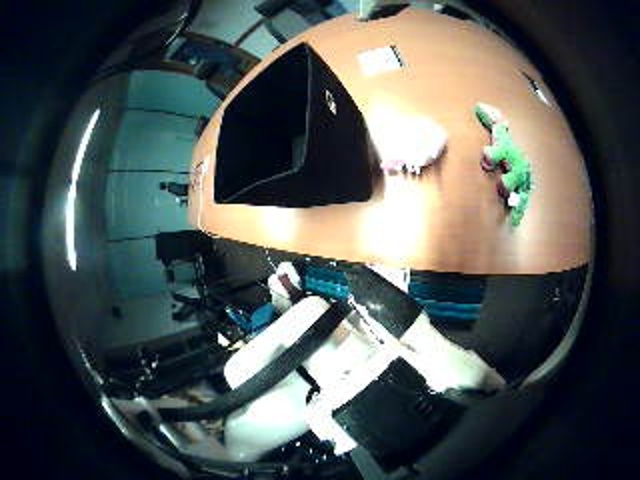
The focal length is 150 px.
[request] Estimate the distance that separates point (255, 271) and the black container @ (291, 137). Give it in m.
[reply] about 2.146 metres
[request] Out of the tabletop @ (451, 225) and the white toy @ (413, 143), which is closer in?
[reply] the white toy
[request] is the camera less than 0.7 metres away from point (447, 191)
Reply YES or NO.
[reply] YES
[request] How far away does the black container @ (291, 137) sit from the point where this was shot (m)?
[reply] about 0.493 metres
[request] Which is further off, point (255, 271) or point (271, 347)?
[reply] point (255, 271)
